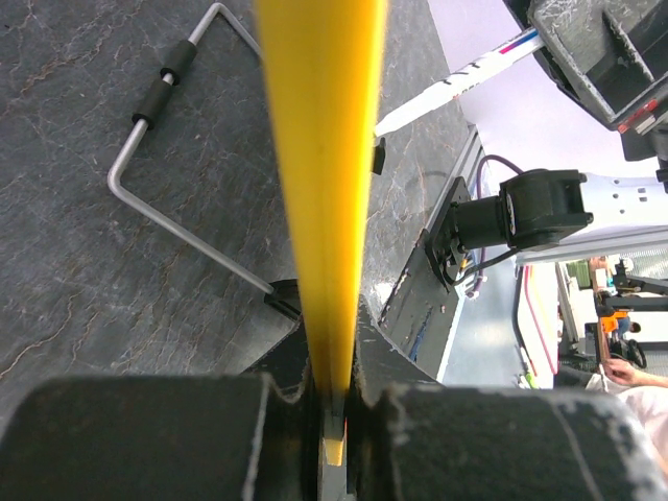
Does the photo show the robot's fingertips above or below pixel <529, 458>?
Above.
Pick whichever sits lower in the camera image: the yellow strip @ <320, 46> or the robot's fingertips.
The robot's fingertips.
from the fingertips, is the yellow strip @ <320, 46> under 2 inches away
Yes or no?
No.
